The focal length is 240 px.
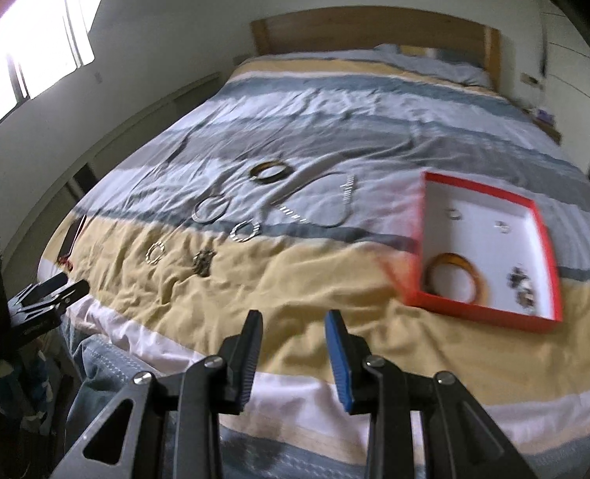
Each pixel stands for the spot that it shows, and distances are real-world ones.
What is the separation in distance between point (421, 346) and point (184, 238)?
0.350 metres

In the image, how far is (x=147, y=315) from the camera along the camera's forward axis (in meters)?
0.267

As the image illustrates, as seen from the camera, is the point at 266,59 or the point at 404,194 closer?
the point at 404,194

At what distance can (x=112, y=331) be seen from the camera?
9.90 inches

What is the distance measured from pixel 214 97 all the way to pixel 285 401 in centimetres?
134.8

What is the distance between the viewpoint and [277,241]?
312mm

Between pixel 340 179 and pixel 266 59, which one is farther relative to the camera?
pixel 266 59

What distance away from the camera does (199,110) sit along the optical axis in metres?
0.926

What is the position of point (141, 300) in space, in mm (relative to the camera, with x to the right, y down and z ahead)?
(-222, 85, 289)

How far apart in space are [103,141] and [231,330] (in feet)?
4.883

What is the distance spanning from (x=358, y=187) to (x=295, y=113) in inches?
16.35

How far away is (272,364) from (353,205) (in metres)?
0.234

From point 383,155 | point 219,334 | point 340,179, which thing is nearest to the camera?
point 219,334

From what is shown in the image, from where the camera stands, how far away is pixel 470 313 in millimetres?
188

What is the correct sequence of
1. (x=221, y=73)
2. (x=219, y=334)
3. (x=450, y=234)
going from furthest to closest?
1. (x=221, y=73)
2. (x=450, y=234)
3. (x=219, y=334)

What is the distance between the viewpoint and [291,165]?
431 mm

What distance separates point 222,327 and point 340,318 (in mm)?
167

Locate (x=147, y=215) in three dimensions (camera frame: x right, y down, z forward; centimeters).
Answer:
(-29.1, -5.2, 41.2)

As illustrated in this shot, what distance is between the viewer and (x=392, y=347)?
19.4 cm

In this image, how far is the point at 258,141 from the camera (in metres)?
0.538

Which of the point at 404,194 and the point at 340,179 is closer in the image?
the point at 404,194

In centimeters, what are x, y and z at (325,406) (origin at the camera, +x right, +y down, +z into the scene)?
(2.6, 14.0, 16.6)

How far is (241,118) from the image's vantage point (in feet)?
2.286
